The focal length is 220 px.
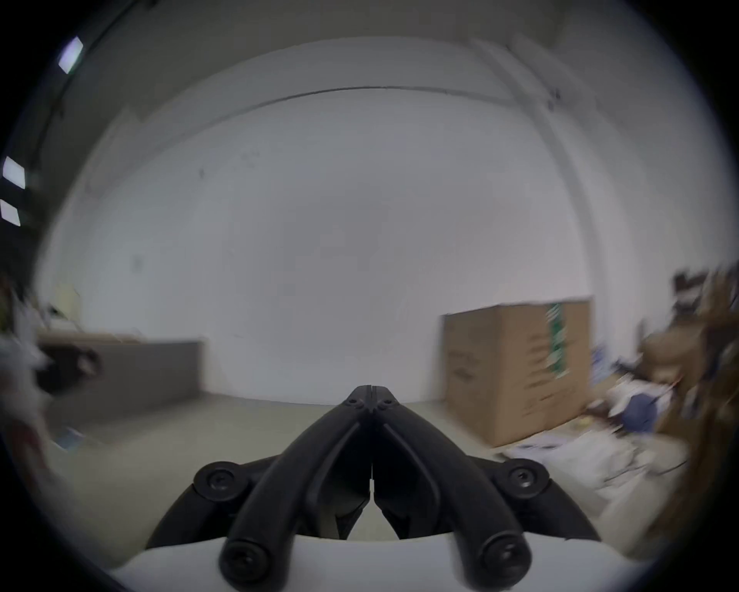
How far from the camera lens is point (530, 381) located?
0.581 meters

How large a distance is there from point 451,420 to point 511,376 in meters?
0.411

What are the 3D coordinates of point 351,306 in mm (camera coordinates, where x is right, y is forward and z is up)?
(-101, 1235, -59)

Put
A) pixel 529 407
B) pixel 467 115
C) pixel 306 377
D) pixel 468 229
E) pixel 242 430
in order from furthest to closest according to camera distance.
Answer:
pixel 467 115 > pixel 468 229 > pixel 306 377 > pixel 242 430 > pixel 529 407

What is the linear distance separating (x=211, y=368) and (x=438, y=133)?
245.8 centimetres

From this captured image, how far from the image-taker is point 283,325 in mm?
1223

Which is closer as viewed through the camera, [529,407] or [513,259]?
[529,407]

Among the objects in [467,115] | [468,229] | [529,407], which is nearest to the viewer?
[529,407]

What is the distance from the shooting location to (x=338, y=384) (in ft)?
3.834

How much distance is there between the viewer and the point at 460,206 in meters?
1.312

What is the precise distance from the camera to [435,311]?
1.225m

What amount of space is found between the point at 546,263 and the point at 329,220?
1.567 meters

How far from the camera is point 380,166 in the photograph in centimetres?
137.4

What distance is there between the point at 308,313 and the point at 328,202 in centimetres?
73.4

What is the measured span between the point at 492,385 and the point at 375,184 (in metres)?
1.333

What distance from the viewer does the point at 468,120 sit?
1438 mm

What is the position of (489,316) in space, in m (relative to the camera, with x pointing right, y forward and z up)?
(0.420, 0.689, -0.069)

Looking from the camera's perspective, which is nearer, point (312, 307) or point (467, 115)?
point (312, 307)

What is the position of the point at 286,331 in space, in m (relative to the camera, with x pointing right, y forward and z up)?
(-0.484, 1.217, -0.206)

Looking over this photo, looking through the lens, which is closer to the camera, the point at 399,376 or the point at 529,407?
the point at 529,407

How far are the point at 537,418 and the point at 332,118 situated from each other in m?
2.386

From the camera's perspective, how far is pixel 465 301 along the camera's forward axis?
4.033ft

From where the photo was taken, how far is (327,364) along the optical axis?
1187mm
